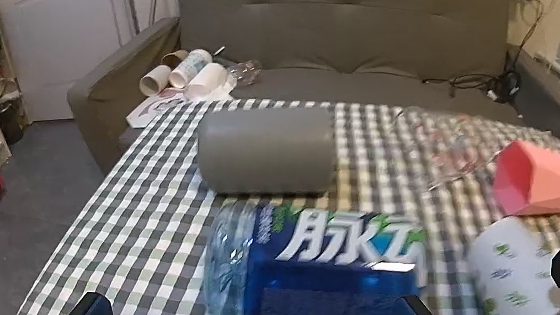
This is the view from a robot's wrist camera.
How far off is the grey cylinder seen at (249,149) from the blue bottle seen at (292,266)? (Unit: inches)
4.7 inches
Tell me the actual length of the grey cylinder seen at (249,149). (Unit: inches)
4.0 inches
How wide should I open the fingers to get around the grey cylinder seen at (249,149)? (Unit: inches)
2.6 inches
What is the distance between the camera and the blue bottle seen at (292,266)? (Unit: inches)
6.0 inches
